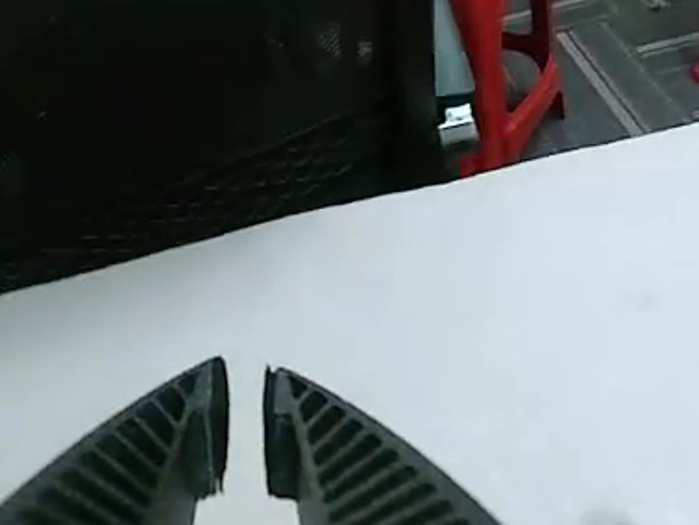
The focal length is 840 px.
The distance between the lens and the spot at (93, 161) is 60cm.
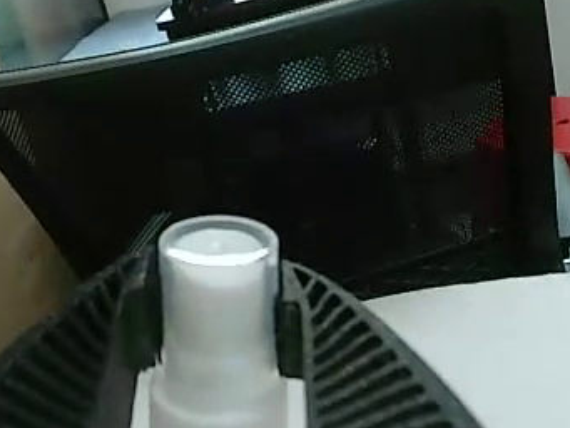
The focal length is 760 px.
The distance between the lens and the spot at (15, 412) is 9cm.
